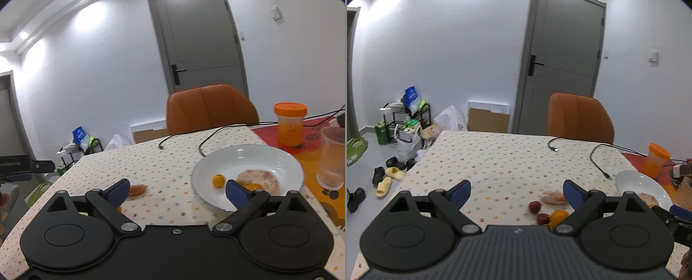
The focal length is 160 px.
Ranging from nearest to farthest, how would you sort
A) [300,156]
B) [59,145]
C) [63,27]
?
[300,156]
[63,27]
[59,145]

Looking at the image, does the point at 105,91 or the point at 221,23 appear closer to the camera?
the point at 221,23

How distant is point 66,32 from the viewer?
4.643 feet

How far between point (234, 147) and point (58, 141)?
255.4 cm

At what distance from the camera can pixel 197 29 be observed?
4.742 feet

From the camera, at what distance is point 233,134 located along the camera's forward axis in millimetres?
525

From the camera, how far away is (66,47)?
1496mm

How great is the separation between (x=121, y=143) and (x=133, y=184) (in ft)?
4.801

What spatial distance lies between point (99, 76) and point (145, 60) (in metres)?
0.602

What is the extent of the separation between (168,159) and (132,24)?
1.776 m

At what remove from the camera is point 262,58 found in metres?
1.121

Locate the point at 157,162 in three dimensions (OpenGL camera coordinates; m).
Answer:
(-0.055, -0.055, -0.453)

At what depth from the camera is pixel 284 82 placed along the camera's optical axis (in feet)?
3.024

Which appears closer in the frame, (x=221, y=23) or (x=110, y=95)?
(x=221, y=23)

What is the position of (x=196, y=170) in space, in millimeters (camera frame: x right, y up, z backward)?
(38, -53, -310)

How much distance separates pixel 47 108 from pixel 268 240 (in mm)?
2710

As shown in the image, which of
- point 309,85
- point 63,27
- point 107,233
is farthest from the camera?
point 63,27

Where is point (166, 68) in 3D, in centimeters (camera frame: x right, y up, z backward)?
(-11.7, 80.6, -162.2)

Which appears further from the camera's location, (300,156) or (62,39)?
(62,39)

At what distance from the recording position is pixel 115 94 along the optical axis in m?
1.742

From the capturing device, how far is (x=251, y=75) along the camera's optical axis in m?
1.465

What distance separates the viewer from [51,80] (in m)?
1.659

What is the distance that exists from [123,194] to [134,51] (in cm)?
184.8
